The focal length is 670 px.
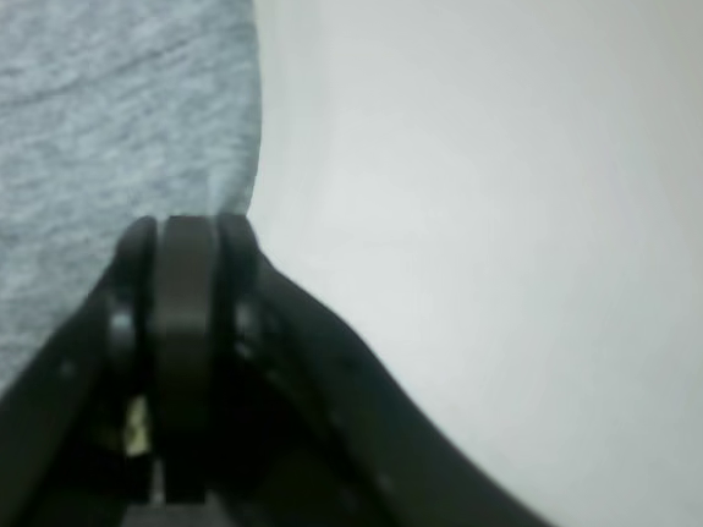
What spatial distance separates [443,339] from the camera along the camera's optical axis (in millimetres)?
172

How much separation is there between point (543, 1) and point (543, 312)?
0.258 feet

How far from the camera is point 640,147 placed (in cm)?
18.0

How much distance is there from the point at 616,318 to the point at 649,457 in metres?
0.034

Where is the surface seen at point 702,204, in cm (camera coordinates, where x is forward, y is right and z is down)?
(17.9, 8.4, -1.4)

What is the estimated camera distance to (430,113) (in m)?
0.178

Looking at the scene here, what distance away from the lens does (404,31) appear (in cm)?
18.0

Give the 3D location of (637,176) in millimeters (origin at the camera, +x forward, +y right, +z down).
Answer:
(179, 69, -21)

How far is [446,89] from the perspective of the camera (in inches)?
7.05

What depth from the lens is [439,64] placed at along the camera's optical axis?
18.0 cm

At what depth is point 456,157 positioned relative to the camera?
0.177 metres

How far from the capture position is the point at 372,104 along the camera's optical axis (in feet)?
0.583

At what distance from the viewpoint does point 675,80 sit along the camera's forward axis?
18.3 cm

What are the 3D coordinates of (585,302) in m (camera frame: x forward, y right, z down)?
(0.175, 0.056, 0.010)
